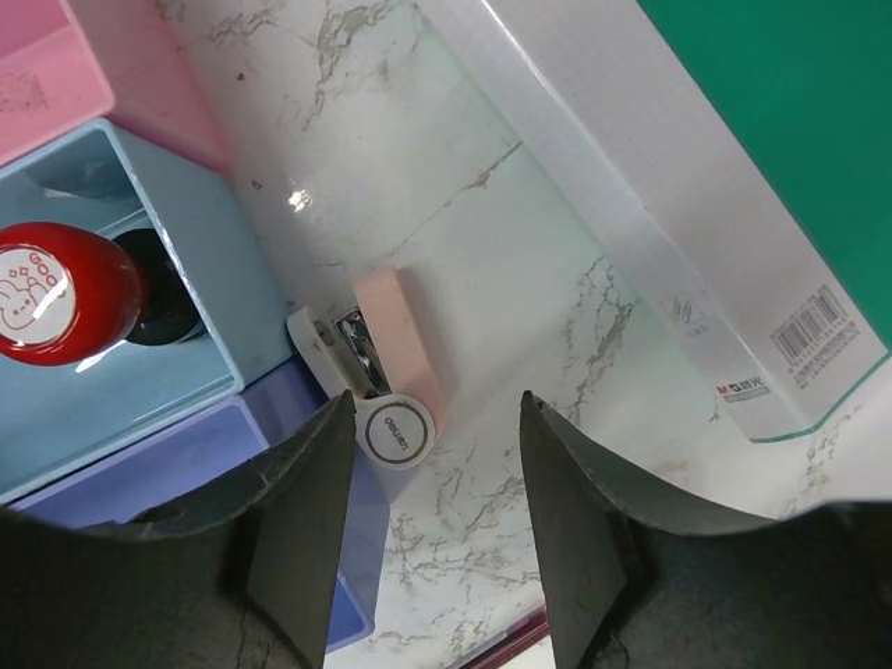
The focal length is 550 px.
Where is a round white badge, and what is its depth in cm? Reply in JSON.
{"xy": [38, 303], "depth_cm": 12.8}
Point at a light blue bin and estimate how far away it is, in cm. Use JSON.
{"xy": [101, 180], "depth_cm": 16.9}
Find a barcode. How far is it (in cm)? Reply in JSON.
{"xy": [823, 314], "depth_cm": 16.4}
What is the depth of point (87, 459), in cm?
14.1
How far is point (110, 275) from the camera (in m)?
0.135
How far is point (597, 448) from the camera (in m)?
0.106
